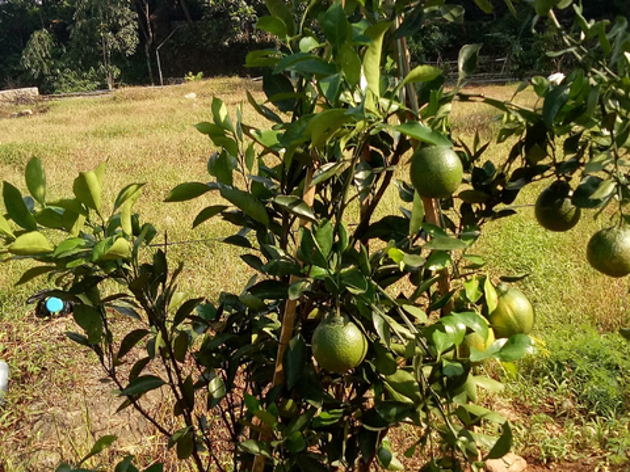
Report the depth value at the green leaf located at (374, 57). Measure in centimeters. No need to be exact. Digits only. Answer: 113
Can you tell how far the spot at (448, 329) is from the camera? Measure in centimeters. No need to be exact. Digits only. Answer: 119
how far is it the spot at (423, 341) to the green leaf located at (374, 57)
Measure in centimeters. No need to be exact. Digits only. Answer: 30
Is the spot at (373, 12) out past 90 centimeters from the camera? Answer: yes
